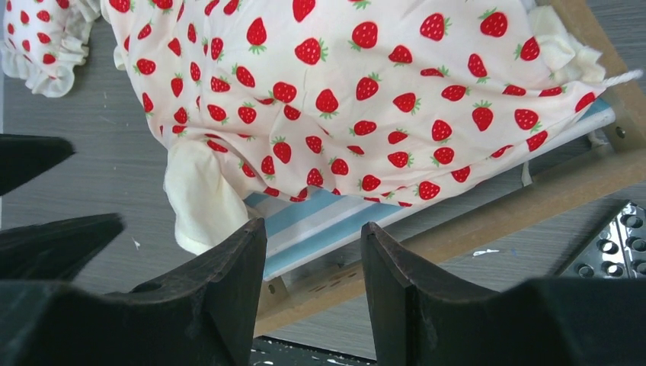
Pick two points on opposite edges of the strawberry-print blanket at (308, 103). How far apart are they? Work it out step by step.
Real size ≈ 37.1 cm
Endpoints: (142, 103), (590, 103)
Size in the image = 590 − 142 = 448 px
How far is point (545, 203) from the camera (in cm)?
22.3
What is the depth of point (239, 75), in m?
0.236
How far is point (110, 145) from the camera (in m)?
0.528
